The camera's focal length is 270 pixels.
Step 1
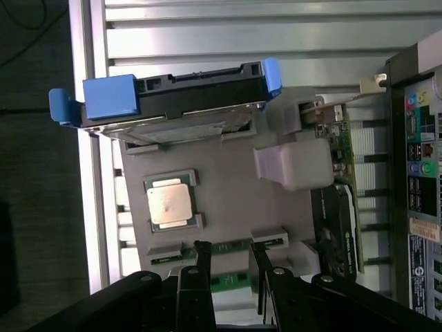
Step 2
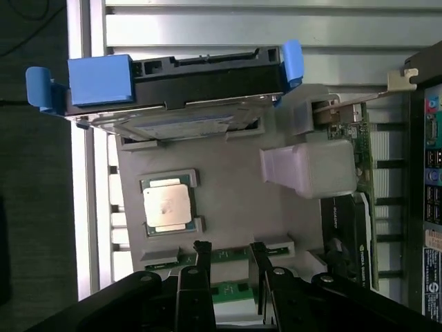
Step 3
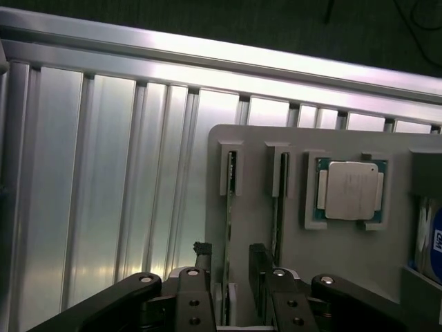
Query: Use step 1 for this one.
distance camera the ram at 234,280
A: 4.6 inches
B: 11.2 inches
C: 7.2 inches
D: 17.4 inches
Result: B
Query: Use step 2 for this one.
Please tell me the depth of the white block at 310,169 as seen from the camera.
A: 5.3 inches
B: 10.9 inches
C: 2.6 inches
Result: A
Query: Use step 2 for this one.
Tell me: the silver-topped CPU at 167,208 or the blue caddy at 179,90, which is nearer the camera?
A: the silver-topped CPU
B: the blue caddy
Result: B
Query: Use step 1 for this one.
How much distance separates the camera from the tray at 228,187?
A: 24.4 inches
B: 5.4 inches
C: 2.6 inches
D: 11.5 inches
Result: D
